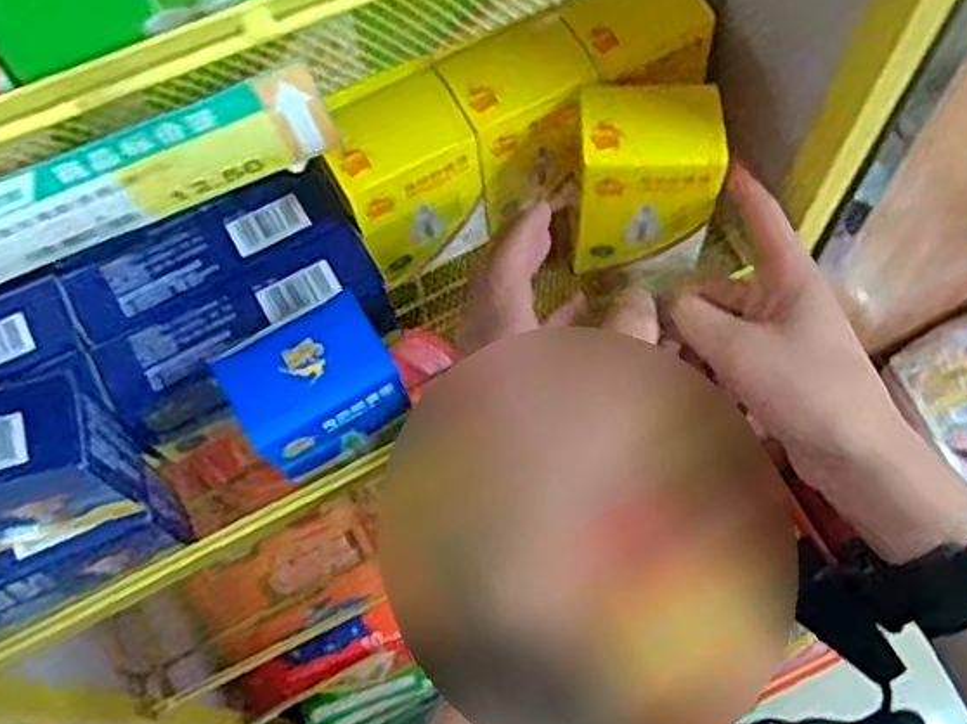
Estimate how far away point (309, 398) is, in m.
0.427
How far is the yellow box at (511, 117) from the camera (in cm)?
51.6
